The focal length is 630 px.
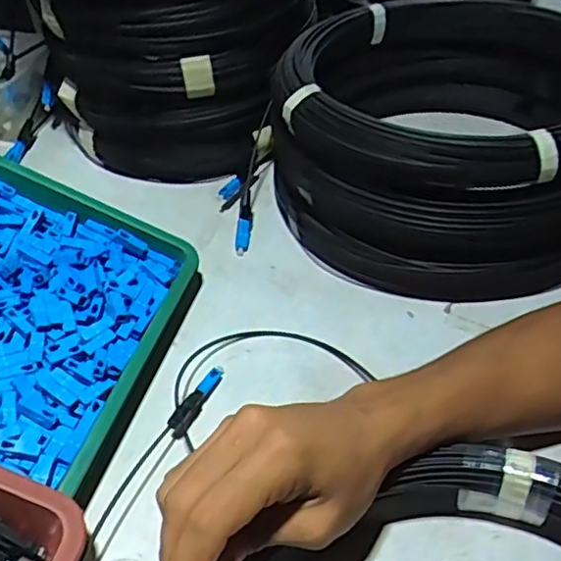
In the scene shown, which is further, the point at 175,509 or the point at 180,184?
the point at 180,184

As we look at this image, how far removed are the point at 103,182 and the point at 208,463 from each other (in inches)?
16.93

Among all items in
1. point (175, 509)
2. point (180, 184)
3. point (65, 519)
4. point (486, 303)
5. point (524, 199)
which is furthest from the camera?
point (180, 184)

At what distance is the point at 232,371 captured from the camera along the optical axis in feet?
1.500

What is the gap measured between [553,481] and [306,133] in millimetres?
290

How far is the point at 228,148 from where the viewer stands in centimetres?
61.4

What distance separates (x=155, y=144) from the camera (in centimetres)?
59.8

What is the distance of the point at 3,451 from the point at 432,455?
0.251 m

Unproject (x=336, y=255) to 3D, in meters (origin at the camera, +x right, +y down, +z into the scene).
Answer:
(0.046, -0.020, 0.510)

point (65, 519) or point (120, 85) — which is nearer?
point (65, 519)

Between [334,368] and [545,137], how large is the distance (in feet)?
0.694

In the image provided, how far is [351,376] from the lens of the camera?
444 millimetres

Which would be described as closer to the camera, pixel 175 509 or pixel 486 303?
pixel 175 509

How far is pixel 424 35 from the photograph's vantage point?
0.628 metres

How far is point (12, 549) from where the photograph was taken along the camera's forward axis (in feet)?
1.151

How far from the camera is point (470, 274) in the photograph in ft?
1.522

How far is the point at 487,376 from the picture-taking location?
0.349 metres

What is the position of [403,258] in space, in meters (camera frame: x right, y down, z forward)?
(0.092, -0.016, 0.471)

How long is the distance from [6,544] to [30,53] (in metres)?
0.520

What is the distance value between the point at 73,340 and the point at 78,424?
0.065 metres

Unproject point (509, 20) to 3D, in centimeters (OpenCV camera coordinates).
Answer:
(21.4, -24.3, 59.5)

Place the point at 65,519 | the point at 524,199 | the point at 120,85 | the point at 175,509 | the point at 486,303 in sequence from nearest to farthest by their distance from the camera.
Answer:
the point at 175,509, the point at 65,519, the point at 524,199, the point at 486,303, the point at 120,85

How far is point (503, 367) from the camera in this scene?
353 millimetres
